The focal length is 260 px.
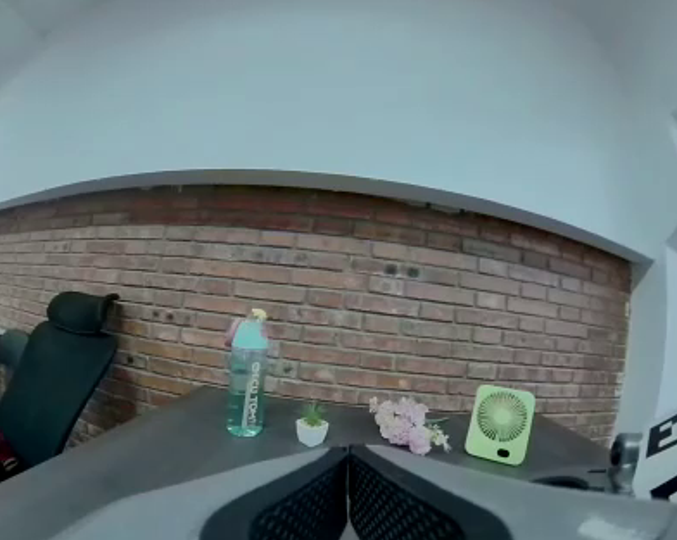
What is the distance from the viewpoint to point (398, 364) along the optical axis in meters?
0.786

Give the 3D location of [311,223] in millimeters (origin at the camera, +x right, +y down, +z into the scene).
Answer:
(-90, -158, 885)

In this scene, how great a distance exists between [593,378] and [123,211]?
6.823ft

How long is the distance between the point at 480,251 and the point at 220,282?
2.984ft

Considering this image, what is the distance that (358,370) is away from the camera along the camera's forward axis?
0.787 meters

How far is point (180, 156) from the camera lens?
0.802 m

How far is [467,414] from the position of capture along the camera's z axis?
71.0 cm

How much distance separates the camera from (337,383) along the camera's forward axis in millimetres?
780

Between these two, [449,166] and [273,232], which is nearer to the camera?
[449,166]

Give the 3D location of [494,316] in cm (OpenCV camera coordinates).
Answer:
(54.4, 14.7, 80.5)

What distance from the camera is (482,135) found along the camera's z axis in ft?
2.561

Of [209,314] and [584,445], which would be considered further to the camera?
[209,314]

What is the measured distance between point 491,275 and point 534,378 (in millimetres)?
428

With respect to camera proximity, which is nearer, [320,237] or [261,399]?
[261,399]

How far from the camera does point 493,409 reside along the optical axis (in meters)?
0.481

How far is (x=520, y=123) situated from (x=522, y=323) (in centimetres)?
73.7

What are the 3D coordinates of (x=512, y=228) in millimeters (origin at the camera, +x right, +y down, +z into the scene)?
(637, -176, 863)

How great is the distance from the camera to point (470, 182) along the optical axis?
748 mm

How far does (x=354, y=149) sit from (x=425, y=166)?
21.8 centimetres

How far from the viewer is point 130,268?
885 millimetres

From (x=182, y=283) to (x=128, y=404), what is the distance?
0.539 meters
